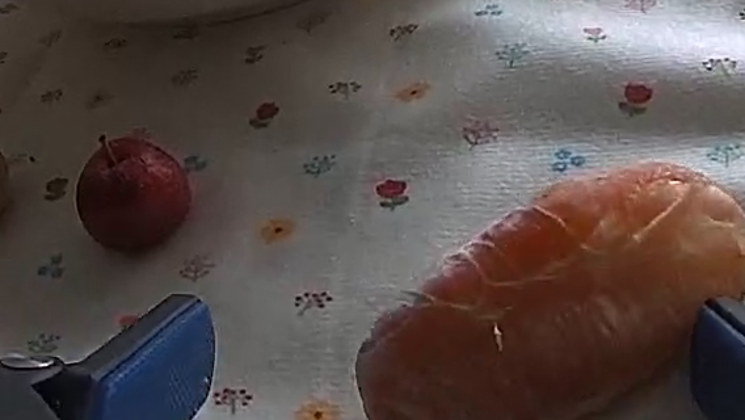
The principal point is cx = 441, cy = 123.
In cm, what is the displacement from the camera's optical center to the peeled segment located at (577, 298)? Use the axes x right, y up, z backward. [1.8, -3.2, -13.7]
